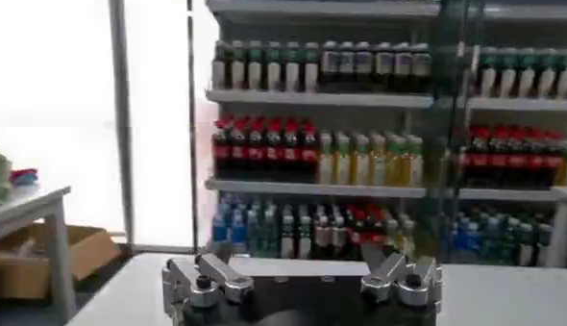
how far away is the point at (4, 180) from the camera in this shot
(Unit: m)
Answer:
Depth: 0.81 meters.
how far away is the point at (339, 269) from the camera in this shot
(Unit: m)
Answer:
Depth: 0.51 meters.
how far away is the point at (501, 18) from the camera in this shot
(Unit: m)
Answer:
Depth: 1.23 meters.
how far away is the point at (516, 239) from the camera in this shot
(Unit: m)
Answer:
Depth: 1.32 meters.
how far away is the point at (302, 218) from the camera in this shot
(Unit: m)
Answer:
Depth: 1.33 meters.
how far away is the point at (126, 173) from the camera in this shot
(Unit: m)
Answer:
Depth: 1.93 meters.
